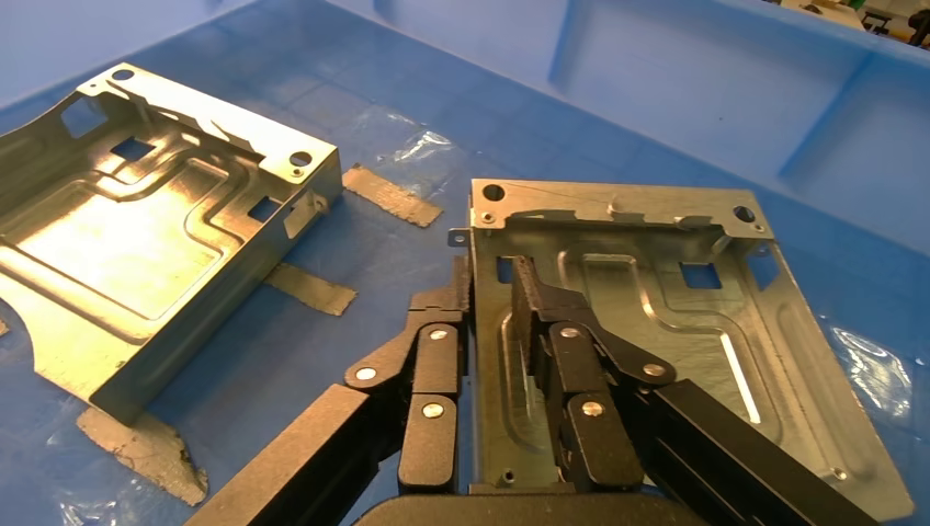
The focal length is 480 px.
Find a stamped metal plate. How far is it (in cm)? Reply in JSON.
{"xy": [166, 191], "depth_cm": 21.2}
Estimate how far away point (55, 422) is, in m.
0.158
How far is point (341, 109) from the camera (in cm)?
27.0
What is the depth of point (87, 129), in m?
0.225
